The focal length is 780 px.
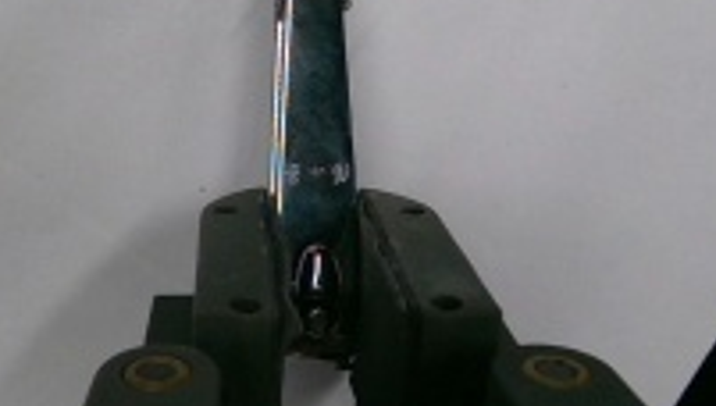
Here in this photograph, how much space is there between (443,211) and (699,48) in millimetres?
51

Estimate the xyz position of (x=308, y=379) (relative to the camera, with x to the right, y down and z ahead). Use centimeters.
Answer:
(-0.8, 2.6, 11.3)

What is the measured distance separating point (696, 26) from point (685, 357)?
2.11 inches

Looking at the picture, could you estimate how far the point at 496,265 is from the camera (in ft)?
0.404

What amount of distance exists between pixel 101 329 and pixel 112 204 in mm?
18

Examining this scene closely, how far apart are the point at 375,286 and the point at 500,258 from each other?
4.0 centimetres

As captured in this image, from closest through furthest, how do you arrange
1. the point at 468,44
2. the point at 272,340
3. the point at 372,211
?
the point at 272,340 < the point at 372,211 < the point at 468,44

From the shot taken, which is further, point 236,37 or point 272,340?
point 236,37

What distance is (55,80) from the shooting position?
4.27 inches

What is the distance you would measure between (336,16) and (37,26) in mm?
44

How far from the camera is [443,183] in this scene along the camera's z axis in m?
0.122

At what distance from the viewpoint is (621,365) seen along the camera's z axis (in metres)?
0.127

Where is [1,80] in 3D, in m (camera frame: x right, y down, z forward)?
(-0.051, -0.018, 0.107)

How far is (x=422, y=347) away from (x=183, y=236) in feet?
0.156

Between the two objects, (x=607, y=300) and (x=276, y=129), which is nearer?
(x=276, y=129)

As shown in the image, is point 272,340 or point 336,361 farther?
point 336,361

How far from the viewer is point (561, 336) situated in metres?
0.125

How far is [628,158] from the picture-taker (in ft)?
0.426

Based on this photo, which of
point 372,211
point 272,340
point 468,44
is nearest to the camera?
point 272,340

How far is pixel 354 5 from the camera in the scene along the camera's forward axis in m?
0.120

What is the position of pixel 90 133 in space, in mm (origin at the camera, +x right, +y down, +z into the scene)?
(-39, -10, 109)

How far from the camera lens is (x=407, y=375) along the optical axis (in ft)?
0.257

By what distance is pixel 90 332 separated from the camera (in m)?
0.107
